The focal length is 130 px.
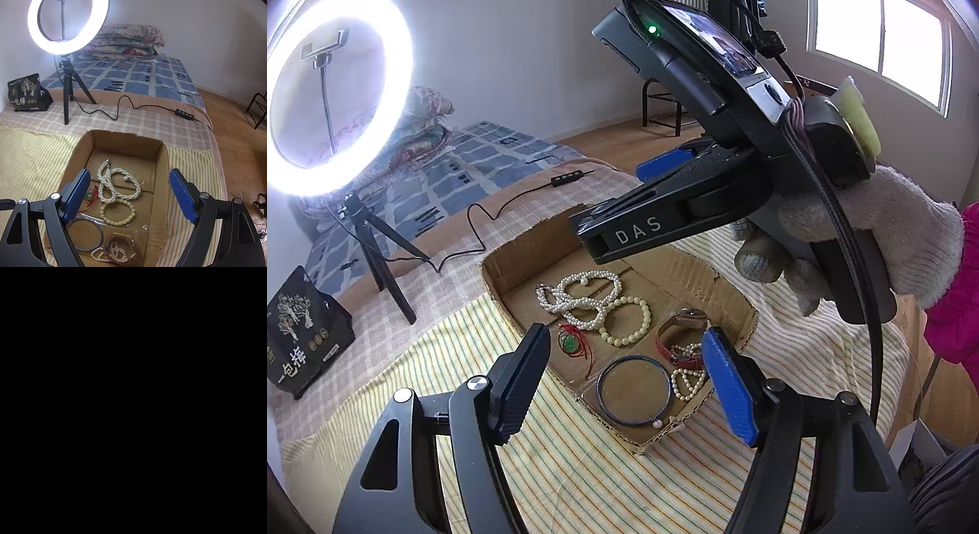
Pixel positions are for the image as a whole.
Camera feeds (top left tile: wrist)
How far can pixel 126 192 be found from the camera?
0.231 meters

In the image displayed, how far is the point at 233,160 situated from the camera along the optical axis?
0.691 m

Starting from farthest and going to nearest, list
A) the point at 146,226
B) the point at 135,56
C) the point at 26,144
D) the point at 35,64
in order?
the point at 135,56 → the point at 35,64 → the point at 26,144 → the point at 146,226

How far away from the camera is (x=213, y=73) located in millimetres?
1230

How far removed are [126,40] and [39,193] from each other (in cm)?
106.0

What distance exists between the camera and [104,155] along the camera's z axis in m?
0.282

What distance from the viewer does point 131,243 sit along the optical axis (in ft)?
0.470

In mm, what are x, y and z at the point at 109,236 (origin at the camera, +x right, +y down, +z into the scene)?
(-40, 182, 164)

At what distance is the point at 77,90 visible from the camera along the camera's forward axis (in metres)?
0.496

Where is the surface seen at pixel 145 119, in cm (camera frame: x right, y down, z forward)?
(3.7, -4.4, 38.9)

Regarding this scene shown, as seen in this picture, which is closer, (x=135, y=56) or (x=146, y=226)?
(x=146, y=226)

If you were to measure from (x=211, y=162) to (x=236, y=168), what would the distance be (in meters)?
0.656

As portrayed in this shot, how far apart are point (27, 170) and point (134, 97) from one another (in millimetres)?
437

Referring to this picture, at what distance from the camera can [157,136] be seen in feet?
1.137

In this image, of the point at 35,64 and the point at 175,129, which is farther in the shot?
the point at 35,64

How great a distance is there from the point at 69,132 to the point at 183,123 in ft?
1.145

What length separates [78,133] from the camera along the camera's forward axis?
33.2 centimetres
